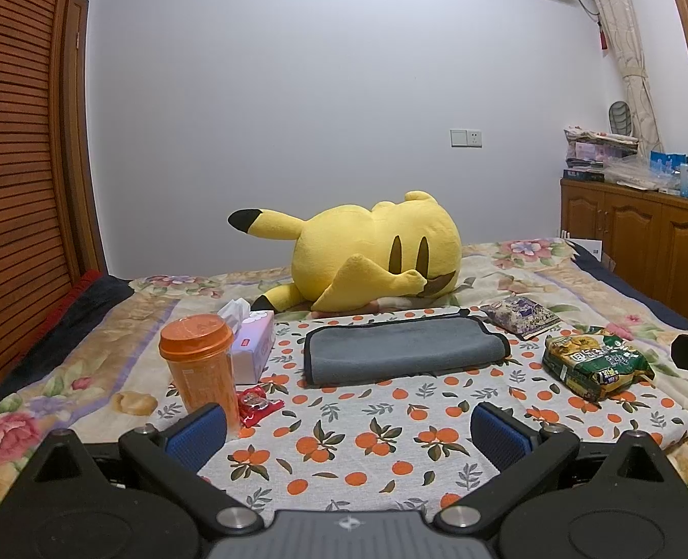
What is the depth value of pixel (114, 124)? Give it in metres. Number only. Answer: 1.64
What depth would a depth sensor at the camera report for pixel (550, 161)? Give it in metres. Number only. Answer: 1.86
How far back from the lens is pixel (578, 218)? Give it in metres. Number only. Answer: 1.78
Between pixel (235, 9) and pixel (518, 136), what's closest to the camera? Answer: pixel (235, 9)
